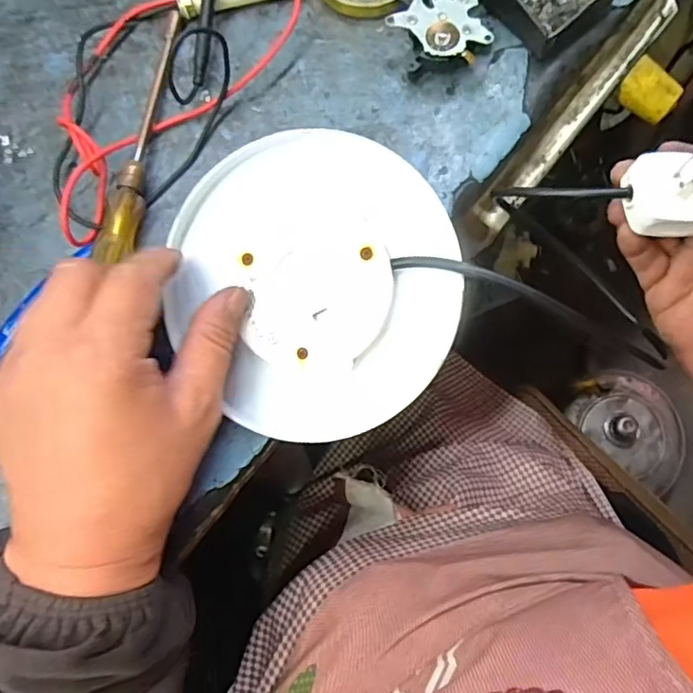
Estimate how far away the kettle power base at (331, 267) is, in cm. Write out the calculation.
Edge pixels: (313, 128), (313, 443)
Real size: about 17.0 cm
Apparent size = 443 - 128 = 315 px
Focal length: about 580 px
Depth = focal length * real size / apparent size = 580 * 17.0 / 315 = 31.3 cm
